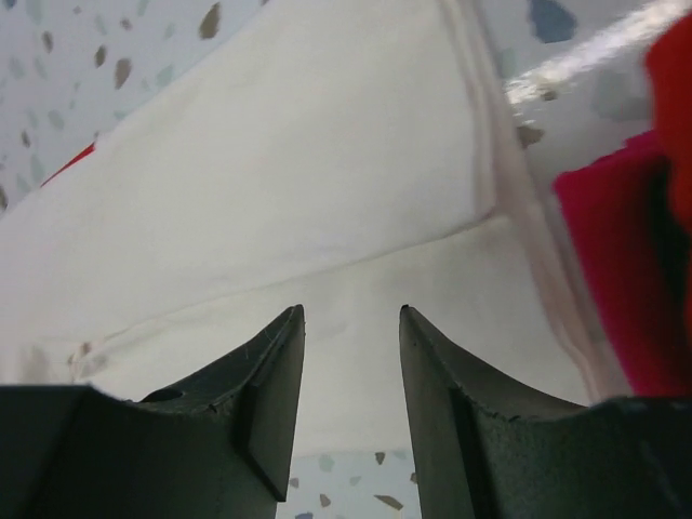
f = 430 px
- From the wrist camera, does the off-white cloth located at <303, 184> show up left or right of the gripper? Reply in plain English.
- Left!
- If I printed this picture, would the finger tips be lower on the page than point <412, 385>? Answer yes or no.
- No.
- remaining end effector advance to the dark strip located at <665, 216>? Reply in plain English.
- The dark strip located at <665, 216>: 0.6 cm.
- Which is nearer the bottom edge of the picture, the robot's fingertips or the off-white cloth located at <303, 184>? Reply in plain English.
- The robot's fingertips are closer to the bottom edge than the off-white cloth located at <303, 184>.
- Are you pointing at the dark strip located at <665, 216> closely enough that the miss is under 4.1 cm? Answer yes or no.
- no
